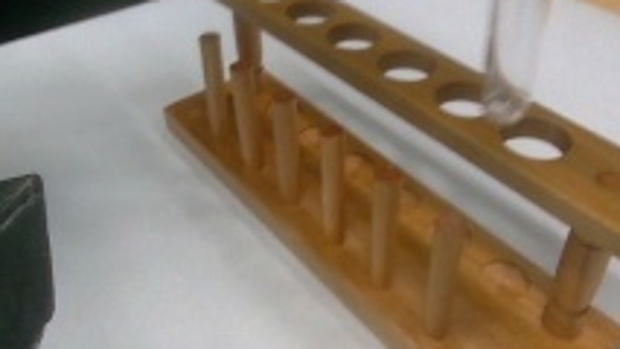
[INFO] the spot at (106,263) observed depth: 28.5 cm
[INFO] depth at the spot at (280,330): 25.6 cm
[INFO] the spot at (280,193) z-depth: 28.6 cm
